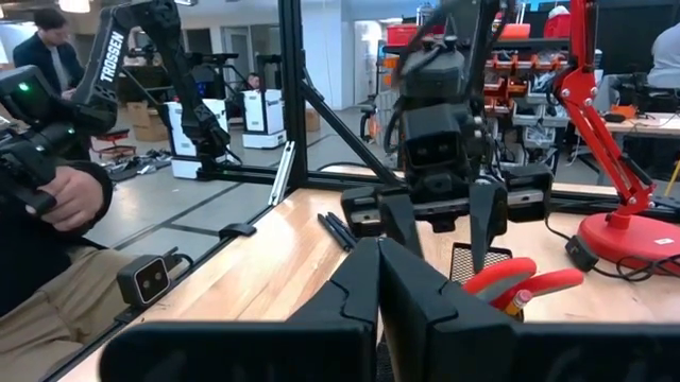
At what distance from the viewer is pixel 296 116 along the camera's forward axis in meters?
0.73

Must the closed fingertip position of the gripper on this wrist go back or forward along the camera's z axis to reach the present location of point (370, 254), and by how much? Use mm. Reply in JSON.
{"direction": "back", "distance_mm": 20}

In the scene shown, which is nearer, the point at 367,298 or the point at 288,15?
the point at 367,298

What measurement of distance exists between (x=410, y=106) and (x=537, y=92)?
6.822 feet

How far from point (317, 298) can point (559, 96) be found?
477mm

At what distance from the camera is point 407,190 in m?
0.31

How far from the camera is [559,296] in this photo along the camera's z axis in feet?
1.36

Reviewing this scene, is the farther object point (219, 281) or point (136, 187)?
point (136, 187)

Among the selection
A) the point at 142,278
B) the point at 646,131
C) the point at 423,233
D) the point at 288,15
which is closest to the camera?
the point at 142,278

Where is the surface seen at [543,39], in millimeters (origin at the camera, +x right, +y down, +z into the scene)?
(1168, -893, 1973)

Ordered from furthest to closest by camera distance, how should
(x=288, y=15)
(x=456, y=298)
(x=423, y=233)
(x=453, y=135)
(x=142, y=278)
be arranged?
(x=288, y=15)
(x=423, y=233)
(x=142, y=278)
(x=453, y=135)
(x=456, y=298)

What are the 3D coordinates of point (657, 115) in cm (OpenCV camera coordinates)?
(203.8, -51.1, 220.3)

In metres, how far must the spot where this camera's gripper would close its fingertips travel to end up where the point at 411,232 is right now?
0.18

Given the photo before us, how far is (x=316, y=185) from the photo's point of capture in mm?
780

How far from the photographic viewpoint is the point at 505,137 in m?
2.21

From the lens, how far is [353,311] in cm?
6.1

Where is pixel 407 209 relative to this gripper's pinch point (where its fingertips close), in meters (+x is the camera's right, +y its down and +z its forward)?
(0.046, -0.005, 0.184)

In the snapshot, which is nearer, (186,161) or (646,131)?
(646,131)

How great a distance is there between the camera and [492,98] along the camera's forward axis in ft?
7.07

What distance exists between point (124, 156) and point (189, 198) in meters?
1.53

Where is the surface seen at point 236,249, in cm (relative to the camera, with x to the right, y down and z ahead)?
(-16.3, 8.7, 53.4)

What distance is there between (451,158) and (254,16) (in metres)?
4.97

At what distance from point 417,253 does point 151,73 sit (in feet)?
14.02

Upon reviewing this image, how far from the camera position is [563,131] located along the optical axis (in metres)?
2.05

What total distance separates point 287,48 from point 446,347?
725 mm

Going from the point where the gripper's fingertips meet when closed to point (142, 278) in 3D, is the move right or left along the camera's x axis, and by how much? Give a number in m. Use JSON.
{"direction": "left", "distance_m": 0.239}

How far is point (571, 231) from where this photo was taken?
0.56 metres
